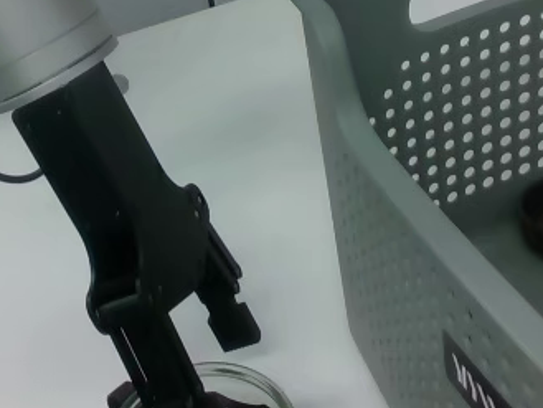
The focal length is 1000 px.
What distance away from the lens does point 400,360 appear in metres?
0.40

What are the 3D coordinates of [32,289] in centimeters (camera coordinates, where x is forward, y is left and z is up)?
(53.6, 12.9, -4.7)

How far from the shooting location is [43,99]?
340 millimetres

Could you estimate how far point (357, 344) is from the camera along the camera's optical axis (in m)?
0.46

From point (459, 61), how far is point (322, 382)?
6.16 inches

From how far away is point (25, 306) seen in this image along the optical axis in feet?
1.73

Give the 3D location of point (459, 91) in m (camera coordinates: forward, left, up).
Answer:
(0.462, -0.085, 0.051)

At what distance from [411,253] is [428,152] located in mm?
152

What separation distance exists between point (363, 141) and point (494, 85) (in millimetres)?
155

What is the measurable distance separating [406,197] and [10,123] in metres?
0.43

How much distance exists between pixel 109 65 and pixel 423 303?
0.43m

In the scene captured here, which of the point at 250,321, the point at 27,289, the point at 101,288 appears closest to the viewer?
the point at 101,288

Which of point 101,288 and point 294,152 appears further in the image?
point 294,152

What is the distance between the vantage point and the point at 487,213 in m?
0.51

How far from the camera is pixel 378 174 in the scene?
323 millimetres

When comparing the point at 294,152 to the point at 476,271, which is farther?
the point at 294,152

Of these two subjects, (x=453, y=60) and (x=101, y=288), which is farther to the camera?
(x=453, y=60)

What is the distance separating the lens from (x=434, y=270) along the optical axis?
317 mm

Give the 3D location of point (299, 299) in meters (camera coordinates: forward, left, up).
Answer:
(0.503, -0.014, -0.048)

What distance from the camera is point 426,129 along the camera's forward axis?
1.527 feet

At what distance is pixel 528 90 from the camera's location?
0.48 meters

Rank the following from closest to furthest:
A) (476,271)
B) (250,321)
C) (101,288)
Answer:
1. (476,271)
2. (101,288)
3. (250,321)

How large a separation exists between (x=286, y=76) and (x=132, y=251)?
1.065ft
